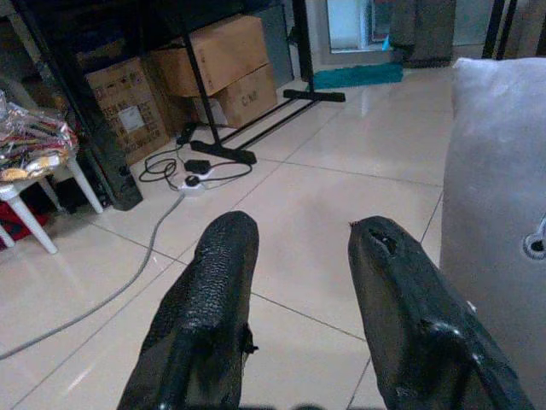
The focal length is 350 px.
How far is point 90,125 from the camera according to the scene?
3.424ft

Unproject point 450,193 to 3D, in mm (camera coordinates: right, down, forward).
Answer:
(159, -10, 319)

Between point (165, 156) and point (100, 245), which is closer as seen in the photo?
point (100, 245)

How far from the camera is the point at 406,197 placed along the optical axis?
980 millimetres

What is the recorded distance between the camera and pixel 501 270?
27.4 centimetres

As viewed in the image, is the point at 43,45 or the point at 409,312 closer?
the point at 409,312

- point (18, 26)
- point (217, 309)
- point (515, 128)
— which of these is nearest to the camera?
point (217, 309)

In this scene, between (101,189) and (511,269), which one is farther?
(101,189)

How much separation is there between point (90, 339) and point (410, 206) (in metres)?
0.85

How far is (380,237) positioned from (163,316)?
50 mm

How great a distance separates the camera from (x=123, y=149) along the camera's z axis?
1409 millimetres

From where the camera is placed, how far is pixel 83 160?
112.9 centimetres

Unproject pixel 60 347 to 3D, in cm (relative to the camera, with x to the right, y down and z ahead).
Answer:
(-49.2, 32.2, 78.2)

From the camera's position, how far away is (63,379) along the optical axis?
719 mm

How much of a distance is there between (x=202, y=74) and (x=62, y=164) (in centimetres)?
60.8

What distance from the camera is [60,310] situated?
2.841ft

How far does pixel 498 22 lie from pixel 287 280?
4.318ft

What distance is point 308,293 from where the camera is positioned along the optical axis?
30.91 inches

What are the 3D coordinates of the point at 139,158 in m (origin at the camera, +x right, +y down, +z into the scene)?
(-0.583, -0.196, 1.471)

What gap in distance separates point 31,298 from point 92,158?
0.43 meters

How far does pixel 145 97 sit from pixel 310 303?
44.51 inches

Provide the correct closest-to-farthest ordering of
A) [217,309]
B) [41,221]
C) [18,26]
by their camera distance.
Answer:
[217,309] < [18,26] < [41,221]

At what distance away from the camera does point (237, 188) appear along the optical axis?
1.17 meters
